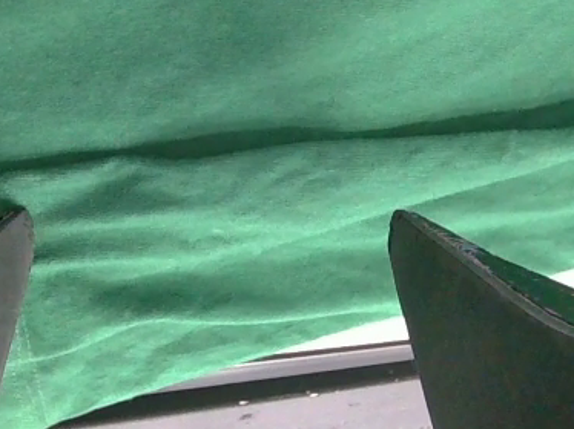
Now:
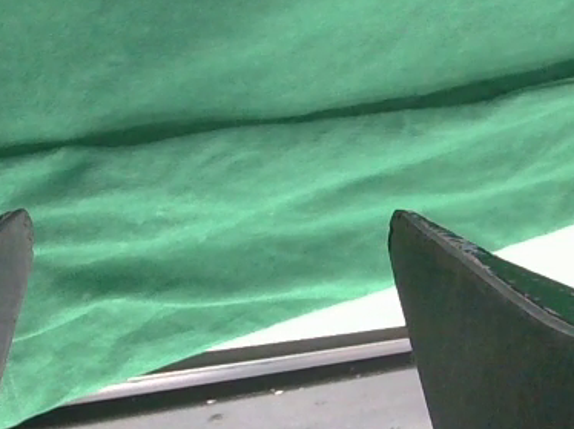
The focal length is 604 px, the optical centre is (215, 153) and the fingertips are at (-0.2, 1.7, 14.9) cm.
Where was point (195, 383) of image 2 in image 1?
[229, 385]
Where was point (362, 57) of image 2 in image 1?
[469, 65]
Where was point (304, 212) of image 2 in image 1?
[373, 227]
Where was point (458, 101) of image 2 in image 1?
[572, 122]
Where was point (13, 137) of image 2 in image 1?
[57, 145]
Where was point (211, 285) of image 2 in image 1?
[263, 303]
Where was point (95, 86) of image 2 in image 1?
[158, 91]
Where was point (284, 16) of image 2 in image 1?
[390, 16]
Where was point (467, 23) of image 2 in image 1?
out of view
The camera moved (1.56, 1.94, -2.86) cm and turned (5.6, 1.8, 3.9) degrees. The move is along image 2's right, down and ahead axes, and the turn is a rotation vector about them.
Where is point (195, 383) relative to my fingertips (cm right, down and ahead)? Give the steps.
Same point in image 1: (229, 385)
Lens distortion: small
Corrected for the turn = (229, 385) rotated by (-5.6, -1.8, -3.9) degrees = (229, 454)
Parallax in y = 454 − 383 = 71 px
Pixels from centre = 454 − 153 = 301 px
Depth = (focal length × move down − pixels from centre × move ahead) ÷ parallax = (604 × 1.94 − 301 × (-2.86)) ÷ 71 = (1171.76 − (-860.86)) ÷ 71 = 2032.62 ÷ 71 = 28.6 cm
Right of the camera = (x − centre x) × depth ÷ focal length = (195 − 215) × 28.6 ÷ 604 = -0.9 cm
Down from the camera = (y − centre y) × depth ÷ focal length = (383 − 153) × 28.6 ÷ 604 = 10.9 cm
From the fingertips = (right, down, depth) − fingertips = (-0.9, 10.9, 28.6) − (-0.2, 1.7, 14.9) = (-0.7, 9.2, 13.7) cm
Between the fingers? no
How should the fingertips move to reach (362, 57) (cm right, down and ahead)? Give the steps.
Same point in image 1: (469, 65)
Lens distortion: small
Corrected for the turn = (469, 65) rotated by (-5.6, -1.8, -3.9) degrees = (440, 109)
Parallax in x = 440 − 362 = 78 px
Pixels from centre = 440 − 215 = 225 px
Depth = (focal length × move right − pixels from centre × move ahead) ÷ parallax = (604 × 1.56 − 225 × (-2.86)) ÷ 78 = (942.24 − (-643.5)) ÷ 78 = 1585.74 ÷ 78 = 20.3 cm
Right of the camera = (x − centre x) × depth ÷ focal length = (362 − 215) × 20.3 ÷ 604 = 4.9 cm
Down from the camera = (y − centre y) × depth ÷ focal length = (57 − 153) × 20.3 ÷ 604 = -3.2 cm
From the fingertips = (right, down, depth) − fingertips = (4.9, -3.2, 20.3) − (-0.2, 1.7, 14.9) = (5.1, -4.9, 5.4) cm
Between the fingers? no
